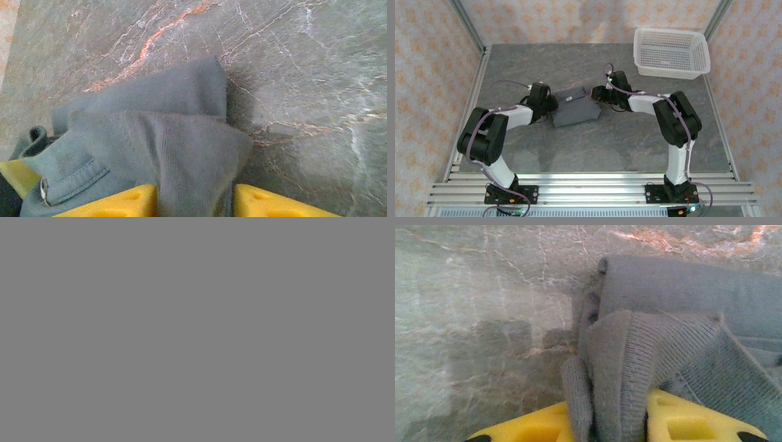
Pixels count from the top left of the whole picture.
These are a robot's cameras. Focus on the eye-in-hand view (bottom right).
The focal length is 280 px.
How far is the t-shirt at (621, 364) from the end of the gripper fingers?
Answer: About 2.6 centimeters.
